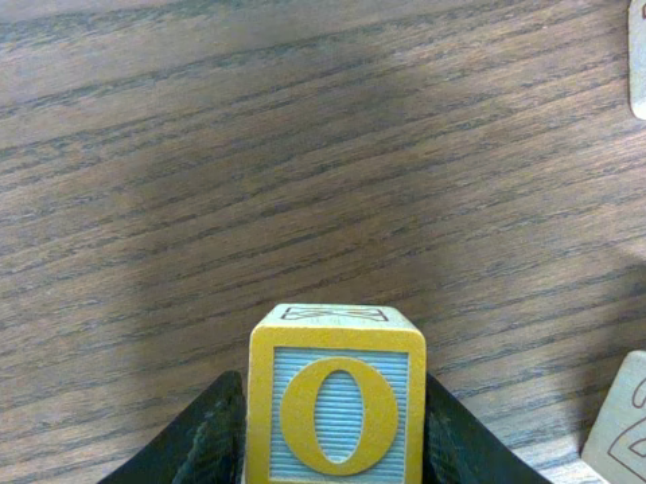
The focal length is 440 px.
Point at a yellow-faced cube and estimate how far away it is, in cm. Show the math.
Location: (337, 355)
Edge pixels: (248, 393), (424, 393)
Span in pixels = 424 - 248 = 176 px
Actual span ≈ 2.9 cm
Distance from the camera = focal length * actual span / span in pixels = 440 * 2.9 / 176 = 7.2 cm
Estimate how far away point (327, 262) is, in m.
0.103
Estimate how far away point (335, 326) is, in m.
0.072
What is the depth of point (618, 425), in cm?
9.3
